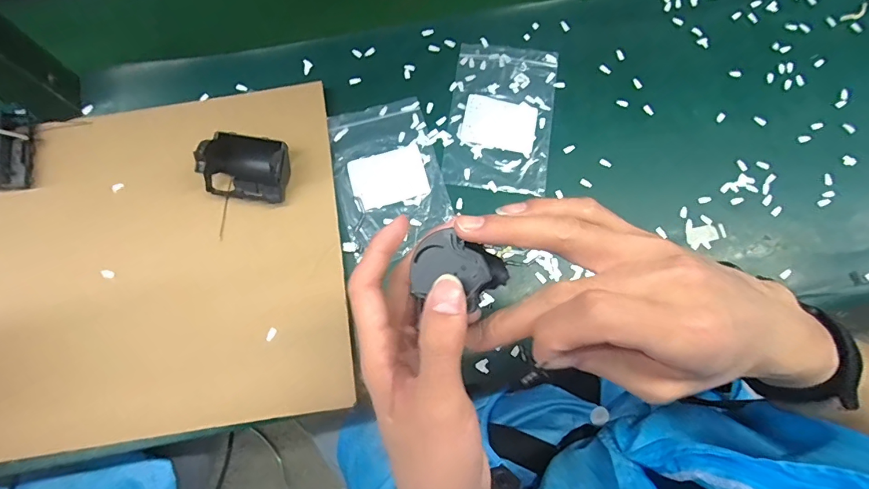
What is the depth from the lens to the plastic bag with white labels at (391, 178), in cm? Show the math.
Opposite edges: (366, 108), (402, 255)
Actual span across the line of sight ≈ 14.4 cm
Span in the image = √((402 - 366)² + (255 - 108)²) = 151 px
Focal length ≈ 440 px
Depth = focal length · actual span / span in the image = 440 · 14.4 / 151 = 42.0 cm
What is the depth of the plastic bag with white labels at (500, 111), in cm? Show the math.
Opposite edges: (509, 46), (493, 191)
Actual span across the line of sight ≈ 14.3 cm
Span in the image = √((509 - 493)² + (191 - 46)²) = 146 px
Depth = focal length · actual span / span in the image = 440 · 14.3 / 146 = 43.1 cm
